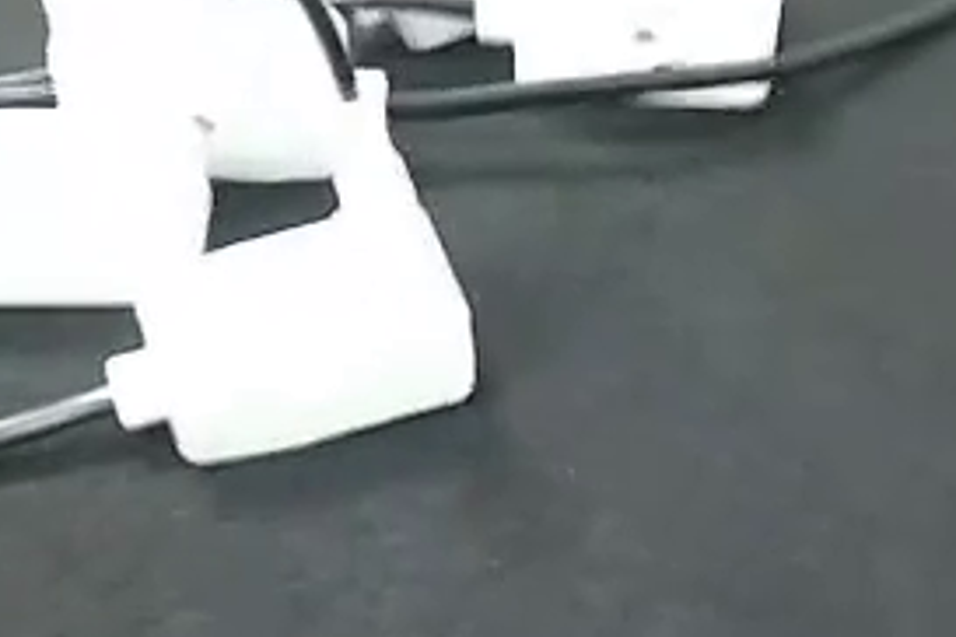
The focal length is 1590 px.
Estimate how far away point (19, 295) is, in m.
0.260
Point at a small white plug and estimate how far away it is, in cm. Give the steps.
Location: (309, 334)
Endpoints: (144, 338), (433, 229)
Size in the image = sqrt((433 - 144)^2 + (338 - 229)^2) = 309 px
Actual size ≈ 4.7 cm
Distance from the camera = focal length * actual size / size in the image = 1590 * 4.7 / 309 = 24.2 cm
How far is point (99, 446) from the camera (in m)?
0.246
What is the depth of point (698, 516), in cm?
24.0
